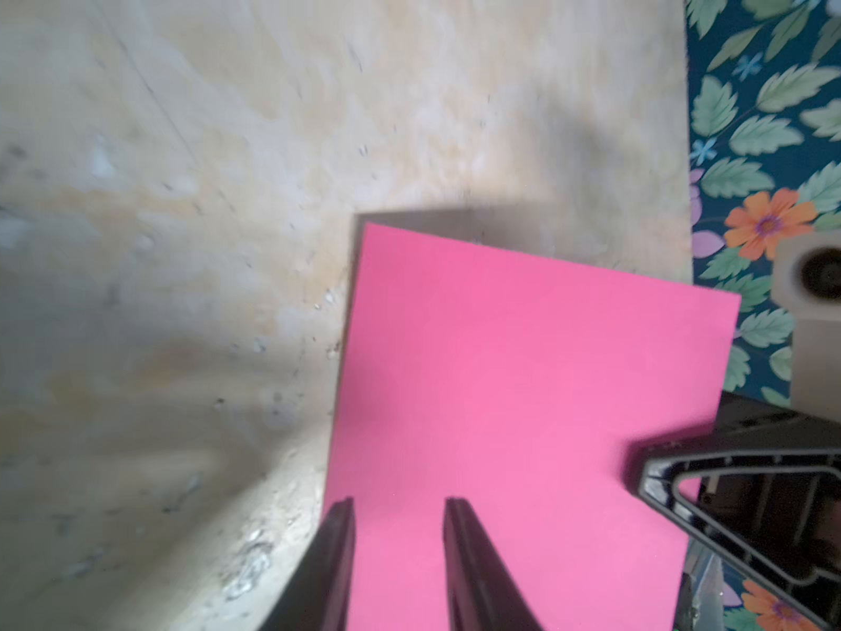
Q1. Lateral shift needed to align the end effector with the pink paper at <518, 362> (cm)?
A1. Approximately 4.0 cm to the right.

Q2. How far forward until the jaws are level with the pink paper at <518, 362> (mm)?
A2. About 43 mm along the axis.

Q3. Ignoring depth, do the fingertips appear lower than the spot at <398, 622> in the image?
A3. No.

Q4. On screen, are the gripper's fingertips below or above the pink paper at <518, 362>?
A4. In the image, the gripper's fingertips are below the pink paper at <518, 362>.

